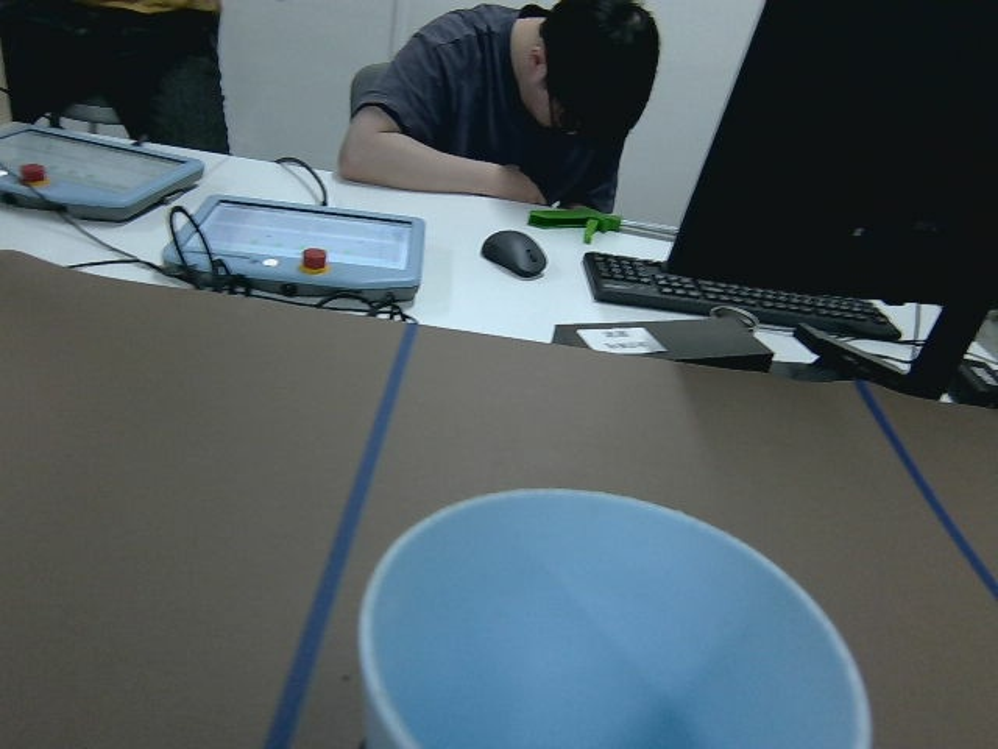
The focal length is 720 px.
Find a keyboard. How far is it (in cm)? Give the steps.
Pixel: (632, 281)
Endpoints: (587, 275), (888, 318)
Apparent size = sqrt((888 - 587)**2 + (318 - 275)**2) = 304 px
Physical size ~ 43.6 cm
Distance = focal length * physical size / apparent size = 720 * 43.6 / 304 = 103.3 cm
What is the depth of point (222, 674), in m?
0.31
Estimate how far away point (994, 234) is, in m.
0.64
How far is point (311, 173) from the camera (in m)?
1.18
